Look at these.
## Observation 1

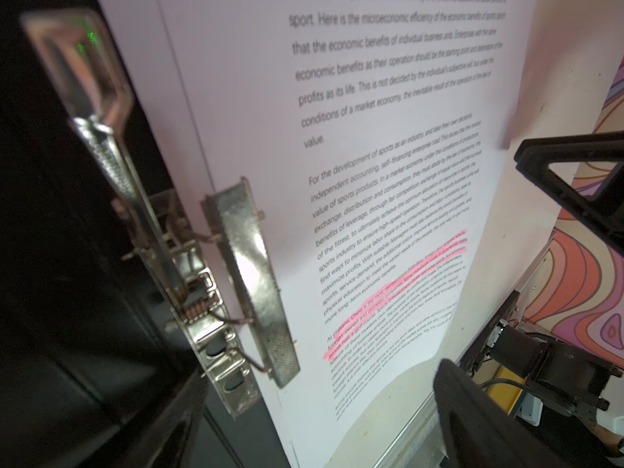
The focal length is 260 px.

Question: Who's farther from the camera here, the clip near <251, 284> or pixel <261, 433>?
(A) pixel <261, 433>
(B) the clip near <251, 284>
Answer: A

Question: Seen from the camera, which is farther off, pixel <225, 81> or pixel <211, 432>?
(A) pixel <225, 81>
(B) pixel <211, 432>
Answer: B

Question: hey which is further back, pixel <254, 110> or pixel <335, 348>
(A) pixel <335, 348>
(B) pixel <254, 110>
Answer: A

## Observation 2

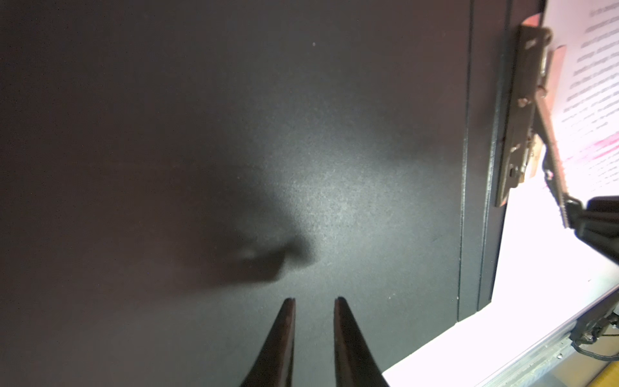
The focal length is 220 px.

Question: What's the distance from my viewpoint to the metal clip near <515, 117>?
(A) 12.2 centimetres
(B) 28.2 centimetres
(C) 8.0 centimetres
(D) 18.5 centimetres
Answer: A

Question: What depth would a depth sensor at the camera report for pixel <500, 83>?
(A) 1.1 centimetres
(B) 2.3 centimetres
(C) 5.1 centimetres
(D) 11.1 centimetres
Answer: D

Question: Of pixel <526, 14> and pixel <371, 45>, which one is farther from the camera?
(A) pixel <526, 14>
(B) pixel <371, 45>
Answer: A

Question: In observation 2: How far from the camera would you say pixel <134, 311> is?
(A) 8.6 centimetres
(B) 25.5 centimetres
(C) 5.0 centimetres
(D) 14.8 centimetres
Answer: A

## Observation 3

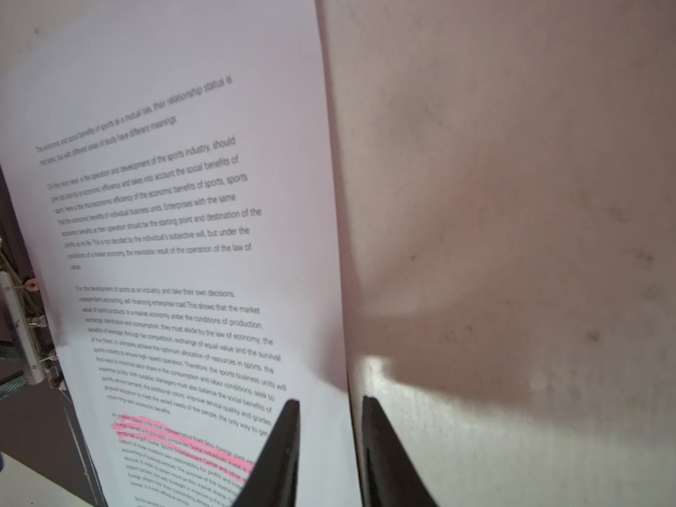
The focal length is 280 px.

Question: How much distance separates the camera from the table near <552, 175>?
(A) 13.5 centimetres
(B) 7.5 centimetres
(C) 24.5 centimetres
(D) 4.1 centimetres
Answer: B

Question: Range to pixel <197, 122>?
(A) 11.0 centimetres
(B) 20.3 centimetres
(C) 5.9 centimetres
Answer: A

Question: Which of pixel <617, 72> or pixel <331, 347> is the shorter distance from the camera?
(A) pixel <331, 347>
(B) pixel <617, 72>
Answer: B

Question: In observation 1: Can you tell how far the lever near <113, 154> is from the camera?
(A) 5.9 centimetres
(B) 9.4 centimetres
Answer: A

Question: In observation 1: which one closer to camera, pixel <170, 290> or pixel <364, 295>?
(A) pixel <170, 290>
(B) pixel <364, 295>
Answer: A

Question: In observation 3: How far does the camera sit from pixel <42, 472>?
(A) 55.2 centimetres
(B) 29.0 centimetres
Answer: B

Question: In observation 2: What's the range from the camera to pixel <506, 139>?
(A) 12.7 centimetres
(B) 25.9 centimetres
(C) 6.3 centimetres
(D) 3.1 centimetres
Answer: A

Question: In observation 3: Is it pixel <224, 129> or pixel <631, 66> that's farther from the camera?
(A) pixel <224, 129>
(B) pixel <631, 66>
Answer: A

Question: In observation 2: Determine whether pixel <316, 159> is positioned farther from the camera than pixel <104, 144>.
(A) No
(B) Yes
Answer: B

